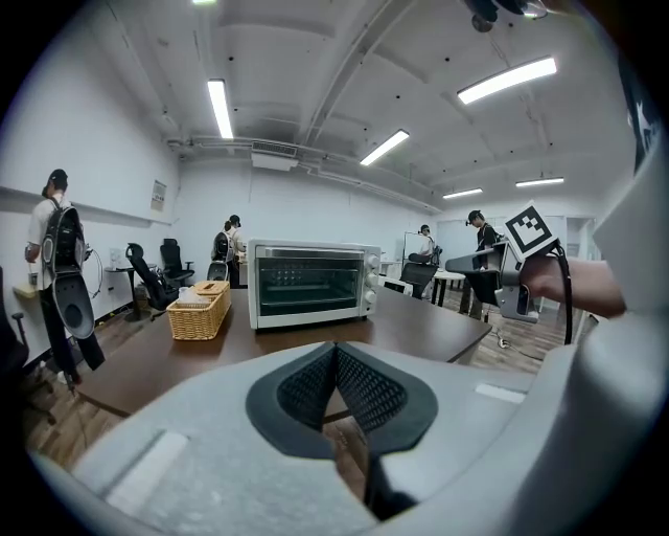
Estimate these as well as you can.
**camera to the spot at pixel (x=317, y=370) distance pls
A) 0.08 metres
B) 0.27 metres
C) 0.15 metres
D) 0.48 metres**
A

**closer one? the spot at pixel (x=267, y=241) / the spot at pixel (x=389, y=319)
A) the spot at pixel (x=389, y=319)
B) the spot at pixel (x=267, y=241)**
B

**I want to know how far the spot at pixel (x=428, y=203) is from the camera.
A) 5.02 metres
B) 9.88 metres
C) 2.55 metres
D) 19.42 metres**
A

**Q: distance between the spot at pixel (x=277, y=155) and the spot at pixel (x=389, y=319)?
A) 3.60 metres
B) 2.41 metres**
A

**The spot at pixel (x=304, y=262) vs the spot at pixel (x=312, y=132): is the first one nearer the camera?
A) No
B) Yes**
B

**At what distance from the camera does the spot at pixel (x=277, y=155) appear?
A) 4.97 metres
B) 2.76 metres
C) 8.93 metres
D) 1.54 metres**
B

